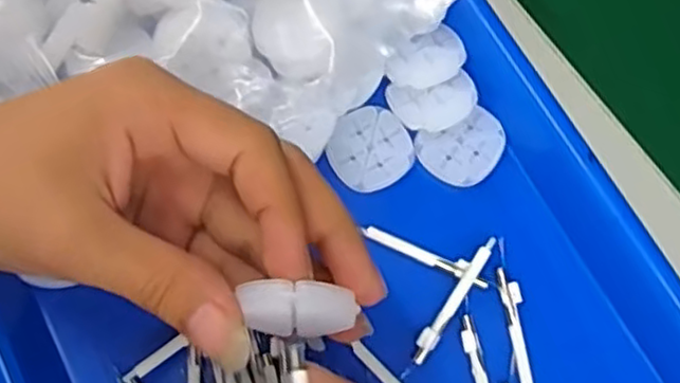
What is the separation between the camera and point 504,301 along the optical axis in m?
0.303

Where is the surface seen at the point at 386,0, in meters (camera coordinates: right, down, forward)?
(0.019, -0.079, 0.304)

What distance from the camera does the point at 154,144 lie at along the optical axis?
0.212m

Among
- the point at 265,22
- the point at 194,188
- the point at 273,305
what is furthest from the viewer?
the point at 265,22

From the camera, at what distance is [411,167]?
0.319 meters

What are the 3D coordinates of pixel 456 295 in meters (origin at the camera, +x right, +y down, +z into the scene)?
(0.047, 0.043, 0.301)

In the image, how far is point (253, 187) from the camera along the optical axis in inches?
8.27

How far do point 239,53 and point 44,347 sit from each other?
146 mm

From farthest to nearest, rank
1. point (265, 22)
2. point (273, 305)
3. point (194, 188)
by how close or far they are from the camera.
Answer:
point (265, 22) > point (194, 188) > point (273, 305)

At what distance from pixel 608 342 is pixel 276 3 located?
0.195 m

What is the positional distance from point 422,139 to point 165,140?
0.138 m

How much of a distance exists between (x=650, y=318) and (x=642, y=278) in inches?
0.64

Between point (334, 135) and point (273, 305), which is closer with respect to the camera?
point (273, 305)

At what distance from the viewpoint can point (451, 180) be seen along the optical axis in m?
0.318

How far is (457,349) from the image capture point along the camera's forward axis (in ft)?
0.971

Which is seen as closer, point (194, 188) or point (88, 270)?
point (88, 270)

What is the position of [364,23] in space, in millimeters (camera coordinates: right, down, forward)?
(10, -69, 304)

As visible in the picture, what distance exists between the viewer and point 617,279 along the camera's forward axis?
307mm

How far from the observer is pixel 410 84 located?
31.8 centimetres

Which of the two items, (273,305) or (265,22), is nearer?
(273,305)

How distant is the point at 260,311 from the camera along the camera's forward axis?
207mm

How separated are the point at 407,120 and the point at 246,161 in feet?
0.402

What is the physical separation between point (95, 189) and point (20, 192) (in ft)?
0.067
